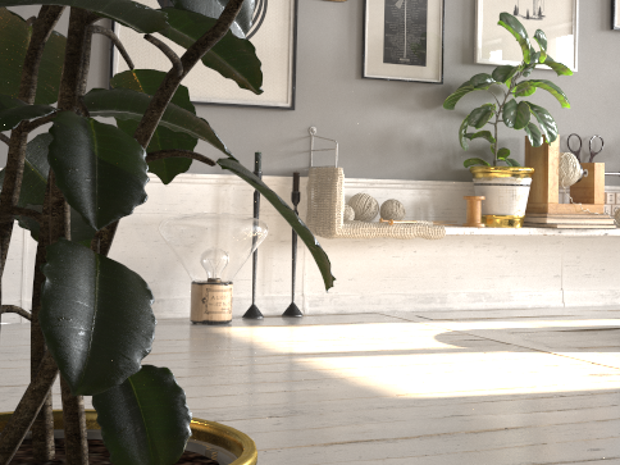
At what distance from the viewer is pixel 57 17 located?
102cm

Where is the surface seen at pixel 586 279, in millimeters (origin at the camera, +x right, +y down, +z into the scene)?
(1375, 237, 5606)

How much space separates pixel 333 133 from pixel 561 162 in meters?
1.09

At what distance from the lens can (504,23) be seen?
4.88m

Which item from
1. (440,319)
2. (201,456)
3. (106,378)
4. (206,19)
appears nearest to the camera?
(106,378)

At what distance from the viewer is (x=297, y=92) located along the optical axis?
16.3ft

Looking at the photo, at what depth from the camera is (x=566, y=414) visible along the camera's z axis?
2756 mm

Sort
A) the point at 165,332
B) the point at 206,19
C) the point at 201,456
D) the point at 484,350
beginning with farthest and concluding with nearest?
the point at 165,332 > the point at 484,350 > the point at 201,456 > the point at 206,19

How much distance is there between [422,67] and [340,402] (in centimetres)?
263

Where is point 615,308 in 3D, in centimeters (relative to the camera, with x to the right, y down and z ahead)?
(149, 37, 548)

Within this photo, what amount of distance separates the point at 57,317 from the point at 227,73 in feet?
1.15

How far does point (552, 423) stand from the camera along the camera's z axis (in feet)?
8.65

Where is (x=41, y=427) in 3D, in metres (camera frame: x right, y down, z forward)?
(-0.23, 0.17, 1.04)

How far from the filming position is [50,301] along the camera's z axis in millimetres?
788

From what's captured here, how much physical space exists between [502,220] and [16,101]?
4.31 metres

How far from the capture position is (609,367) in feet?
11.6

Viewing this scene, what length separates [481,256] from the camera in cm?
537

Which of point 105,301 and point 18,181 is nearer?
point 105,301

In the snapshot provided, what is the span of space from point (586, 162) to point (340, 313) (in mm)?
1528

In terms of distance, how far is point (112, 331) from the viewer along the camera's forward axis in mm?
811

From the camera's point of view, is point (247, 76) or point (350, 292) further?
point (350, 292)

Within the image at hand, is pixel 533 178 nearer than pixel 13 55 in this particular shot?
No

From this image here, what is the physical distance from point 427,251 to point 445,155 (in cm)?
46
